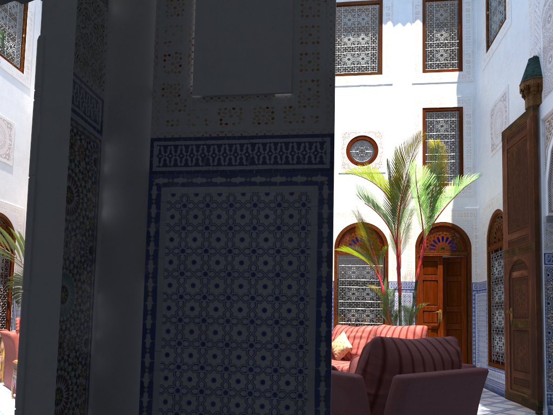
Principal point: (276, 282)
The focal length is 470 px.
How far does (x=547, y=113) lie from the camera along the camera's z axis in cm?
376

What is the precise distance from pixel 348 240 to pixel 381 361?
4.14 m

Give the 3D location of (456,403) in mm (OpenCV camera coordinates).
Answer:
(714, 484, 1882)

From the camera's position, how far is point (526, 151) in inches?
157

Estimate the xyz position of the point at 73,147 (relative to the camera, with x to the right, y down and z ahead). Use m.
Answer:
(-0.48, -0.32, 1.11)

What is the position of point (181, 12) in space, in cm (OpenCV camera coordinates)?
(-25, -71, 124)

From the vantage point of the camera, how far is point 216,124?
121 centimetres

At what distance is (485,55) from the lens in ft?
17.6

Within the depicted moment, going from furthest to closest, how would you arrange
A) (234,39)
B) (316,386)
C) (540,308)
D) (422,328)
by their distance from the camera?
(422,328) → (540,308) → (234,39) → (316,386)

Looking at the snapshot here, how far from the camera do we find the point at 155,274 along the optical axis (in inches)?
47.1

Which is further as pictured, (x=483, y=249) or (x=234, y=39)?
(x=483, y=249)

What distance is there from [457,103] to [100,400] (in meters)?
5.79

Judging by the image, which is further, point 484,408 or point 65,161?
point 484,408

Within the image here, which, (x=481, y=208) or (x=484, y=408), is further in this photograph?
(x=481, y=208)

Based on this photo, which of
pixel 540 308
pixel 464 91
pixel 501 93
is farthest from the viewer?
pixel 464 91

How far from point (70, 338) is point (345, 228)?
4.92 meters

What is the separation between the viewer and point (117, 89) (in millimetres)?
1261

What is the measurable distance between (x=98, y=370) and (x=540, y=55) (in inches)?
171

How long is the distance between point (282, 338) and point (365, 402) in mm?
677

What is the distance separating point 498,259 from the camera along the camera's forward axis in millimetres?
5202

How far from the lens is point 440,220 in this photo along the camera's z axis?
5644mm

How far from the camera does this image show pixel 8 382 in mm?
4474

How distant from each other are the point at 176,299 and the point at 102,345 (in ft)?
0.76
